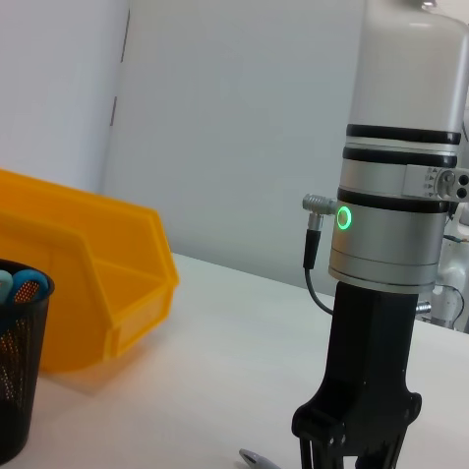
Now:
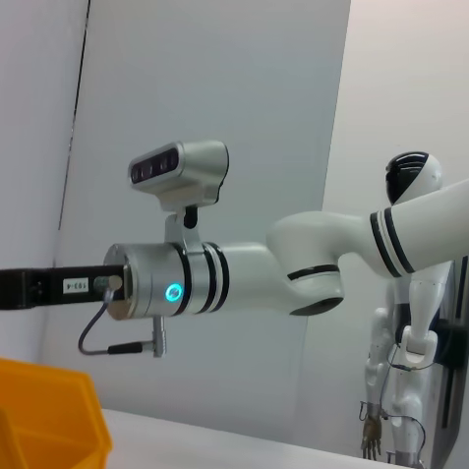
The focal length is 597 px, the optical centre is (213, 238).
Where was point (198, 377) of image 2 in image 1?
[255, 227]
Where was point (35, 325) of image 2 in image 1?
[96, 163]
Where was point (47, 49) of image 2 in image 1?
out of view
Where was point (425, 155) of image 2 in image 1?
out of view
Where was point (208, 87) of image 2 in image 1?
out of view
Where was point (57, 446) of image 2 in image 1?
[126, 277]
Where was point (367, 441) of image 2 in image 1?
hidden
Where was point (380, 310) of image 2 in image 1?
hidden
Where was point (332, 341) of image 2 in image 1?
hidden
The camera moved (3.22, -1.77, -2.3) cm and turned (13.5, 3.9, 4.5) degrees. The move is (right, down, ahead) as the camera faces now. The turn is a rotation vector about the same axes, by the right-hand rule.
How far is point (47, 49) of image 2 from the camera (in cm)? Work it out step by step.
Match in image 1: out of view, so can't triangulate
Estimated depth ≈ 83.7 cm
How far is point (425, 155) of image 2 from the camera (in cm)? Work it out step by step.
Match in image 1: out of view, so can't triangulate
Estimated depth ≈ 208.7 cm
